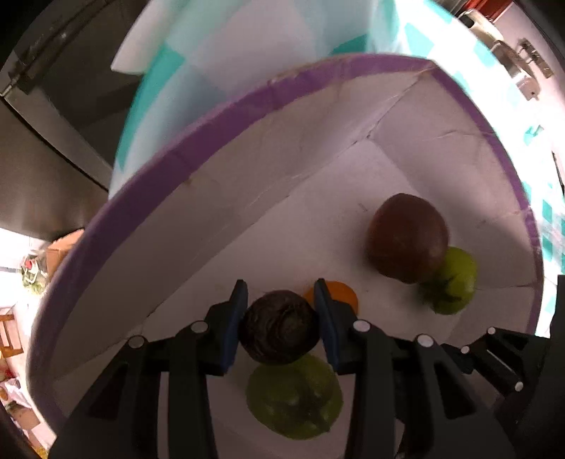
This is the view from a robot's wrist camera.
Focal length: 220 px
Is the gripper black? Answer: Yes, it is.
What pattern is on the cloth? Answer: It has a teal-and-white checked pattern.
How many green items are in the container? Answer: Two
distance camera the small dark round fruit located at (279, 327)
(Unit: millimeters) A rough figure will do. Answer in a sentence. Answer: The depth is 86 millimetres.
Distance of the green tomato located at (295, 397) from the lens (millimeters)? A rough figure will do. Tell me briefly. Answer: Maybe 91 millimetres.
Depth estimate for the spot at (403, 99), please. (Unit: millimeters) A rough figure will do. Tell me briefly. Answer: Around 138 millimetres.
